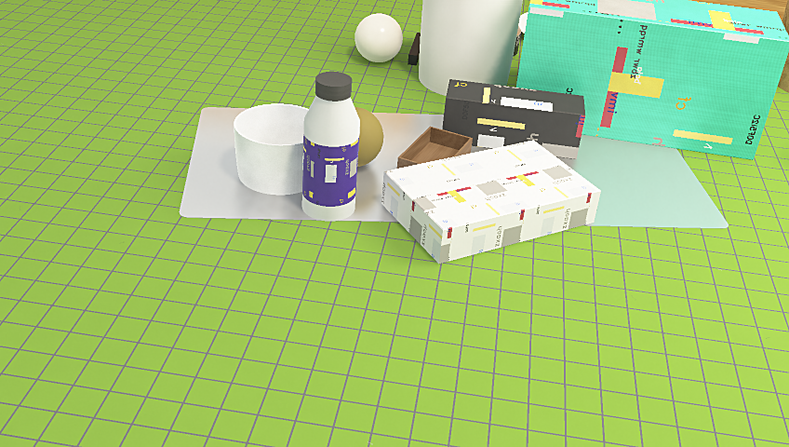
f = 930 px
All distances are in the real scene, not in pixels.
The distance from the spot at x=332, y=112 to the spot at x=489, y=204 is 154 millimetres.
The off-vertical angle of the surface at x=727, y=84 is 0°.
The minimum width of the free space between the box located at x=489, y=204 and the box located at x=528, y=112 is 36 millimetres.
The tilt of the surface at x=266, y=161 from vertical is 2°.
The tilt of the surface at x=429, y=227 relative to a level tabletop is 90°.
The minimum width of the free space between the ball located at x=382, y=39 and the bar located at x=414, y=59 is 12 millimetres.
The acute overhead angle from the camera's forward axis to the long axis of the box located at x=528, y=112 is 85°.
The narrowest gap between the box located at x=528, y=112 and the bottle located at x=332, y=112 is 150 millimetres.
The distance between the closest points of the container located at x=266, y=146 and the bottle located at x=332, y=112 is 7 millimetres.
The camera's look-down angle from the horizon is 33°.
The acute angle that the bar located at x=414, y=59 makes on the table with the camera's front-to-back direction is 6°.
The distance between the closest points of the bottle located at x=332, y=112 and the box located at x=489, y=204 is 24 millimetres.
